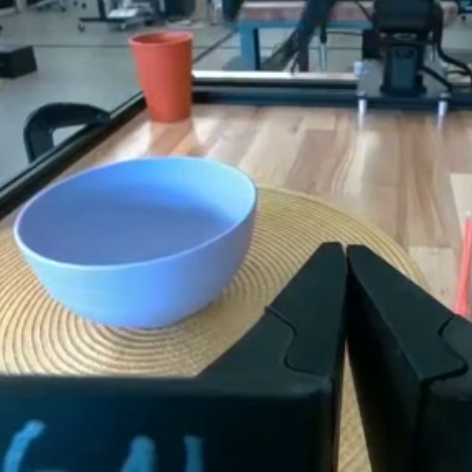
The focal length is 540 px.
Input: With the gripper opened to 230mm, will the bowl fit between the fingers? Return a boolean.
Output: true
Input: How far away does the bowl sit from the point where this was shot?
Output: about 398mm
